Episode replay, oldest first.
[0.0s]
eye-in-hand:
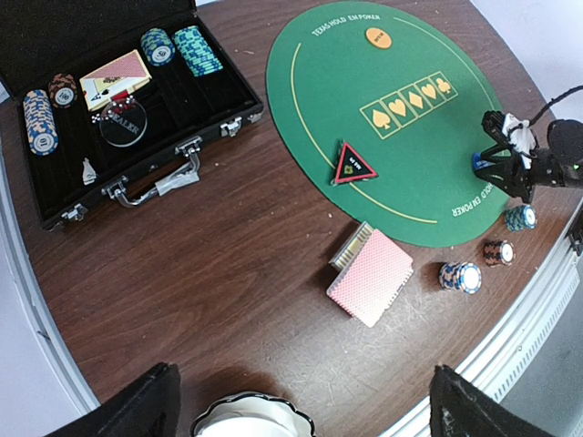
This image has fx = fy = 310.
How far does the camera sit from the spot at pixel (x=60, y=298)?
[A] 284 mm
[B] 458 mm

A

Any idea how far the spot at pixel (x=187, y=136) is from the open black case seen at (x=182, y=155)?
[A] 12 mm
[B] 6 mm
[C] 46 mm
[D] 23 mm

D

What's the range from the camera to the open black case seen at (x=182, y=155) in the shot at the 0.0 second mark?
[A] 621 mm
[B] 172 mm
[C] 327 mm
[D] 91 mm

C

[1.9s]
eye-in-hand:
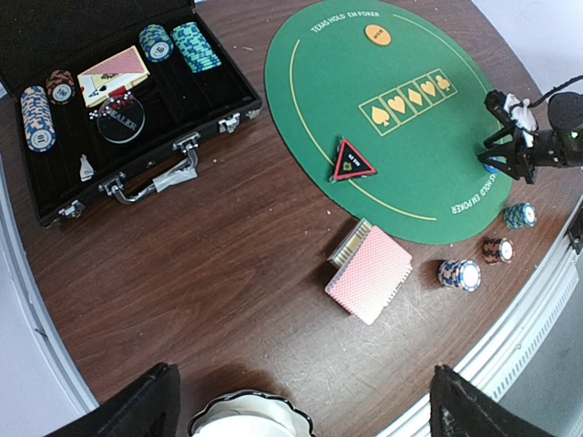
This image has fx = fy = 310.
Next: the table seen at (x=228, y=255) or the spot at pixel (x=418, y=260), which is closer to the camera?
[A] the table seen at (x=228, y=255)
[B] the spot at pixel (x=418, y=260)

A

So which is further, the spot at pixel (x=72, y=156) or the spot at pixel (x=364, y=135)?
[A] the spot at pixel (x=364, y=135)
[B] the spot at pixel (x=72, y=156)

A

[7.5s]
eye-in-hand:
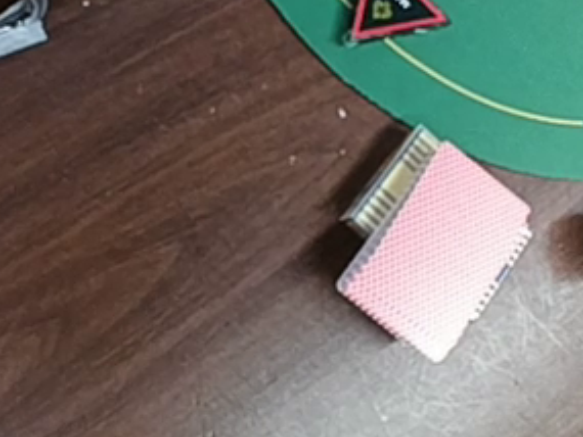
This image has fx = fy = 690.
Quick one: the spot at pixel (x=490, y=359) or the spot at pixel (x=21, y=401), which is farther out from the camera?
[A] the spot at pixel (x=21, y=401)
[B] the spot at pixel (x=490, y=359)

B

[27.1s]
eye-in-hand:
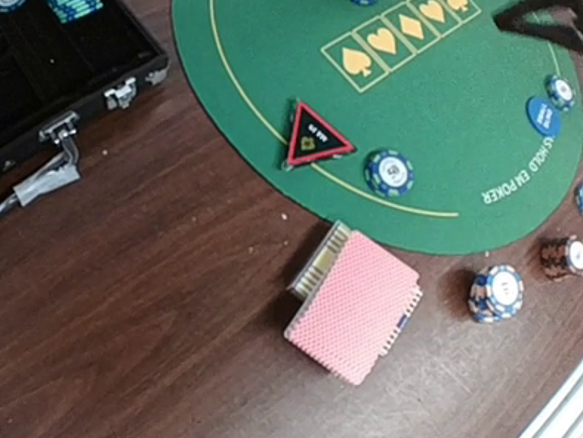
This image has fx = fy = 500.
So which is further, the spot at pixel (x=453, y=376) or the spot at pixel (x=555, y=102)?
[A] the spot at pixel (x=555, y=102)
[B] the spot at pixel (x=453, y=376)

A

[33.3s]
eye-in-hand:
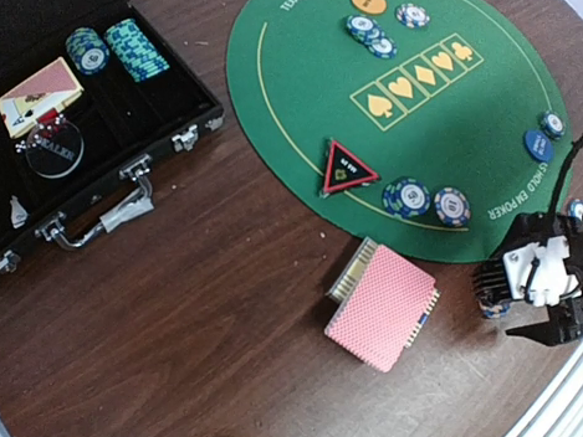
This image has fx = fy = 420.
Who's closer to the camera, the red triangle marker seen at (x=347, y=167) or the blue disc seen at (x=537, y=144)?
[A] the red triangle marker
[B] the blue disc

A

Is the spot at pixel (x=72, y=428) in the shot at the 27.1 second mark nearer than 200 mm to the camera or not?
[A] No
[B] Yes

A

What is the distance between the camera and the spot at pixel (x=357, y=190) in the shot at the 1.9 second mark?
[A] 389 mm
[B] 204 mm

A

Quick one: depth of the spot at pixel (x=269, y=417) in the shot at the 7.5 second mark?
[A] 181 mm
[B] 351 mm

B

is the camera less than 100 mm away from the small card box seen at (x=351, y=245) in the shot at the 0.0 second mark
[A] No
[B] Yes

A

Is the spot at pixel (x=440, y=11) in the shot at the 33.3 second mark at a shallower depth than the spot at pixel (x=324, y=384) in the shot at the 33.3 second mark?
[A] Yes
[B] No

B

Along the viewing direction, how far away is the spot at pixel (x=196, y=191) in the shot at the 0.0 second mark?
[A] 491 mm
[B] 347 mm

B

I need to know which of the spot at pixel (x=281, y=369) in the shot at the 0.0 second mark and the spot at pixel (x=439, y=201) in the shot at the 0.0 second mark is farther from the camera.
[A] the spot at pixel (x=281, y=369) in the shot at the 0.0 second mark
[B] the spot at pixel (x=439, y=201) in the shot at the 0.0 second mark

B

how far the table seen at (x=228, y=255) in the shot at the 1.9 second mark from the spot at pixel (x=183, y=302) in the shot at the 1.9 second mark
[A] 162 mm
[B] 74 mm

B

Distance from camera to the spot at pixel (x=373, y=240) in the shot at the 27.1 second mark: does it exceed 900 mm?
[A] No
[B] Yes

A

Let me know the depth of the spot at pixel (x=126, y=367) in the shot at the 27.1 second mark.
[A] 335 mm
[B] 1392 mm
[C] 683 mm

A

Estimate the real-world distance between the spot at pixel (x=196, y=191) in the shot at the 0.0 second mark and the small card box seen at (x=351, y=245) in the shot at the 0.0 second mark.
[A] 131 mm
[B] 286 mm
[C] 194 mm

C

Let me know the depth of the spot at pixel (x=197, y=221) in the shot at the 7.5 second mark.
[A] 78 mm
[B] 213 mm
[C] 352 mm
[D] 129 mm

C

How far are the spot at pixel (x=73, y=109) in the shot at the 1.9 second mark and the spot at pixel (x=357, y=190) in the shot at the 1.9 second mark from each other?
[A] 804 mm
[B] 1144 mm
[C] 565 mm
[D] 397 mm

D

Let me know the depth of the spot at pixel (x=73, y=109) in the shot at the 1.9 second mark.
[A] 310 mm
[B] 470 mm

A

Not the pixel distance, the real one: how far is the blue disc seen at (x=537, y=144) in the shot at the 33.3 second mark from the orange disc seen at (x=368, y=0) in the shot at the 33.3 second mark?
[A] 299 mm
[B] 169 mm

A

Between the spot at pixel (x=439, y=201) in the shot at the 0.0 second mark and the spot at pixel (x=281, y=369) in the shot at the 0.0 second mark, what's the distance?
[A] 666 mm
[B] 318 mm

B

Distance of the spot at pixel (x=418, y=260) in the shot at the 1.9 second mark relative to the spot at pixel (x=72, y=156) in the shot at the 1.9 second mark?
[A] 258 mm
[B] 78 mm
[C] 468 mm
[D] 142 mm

C

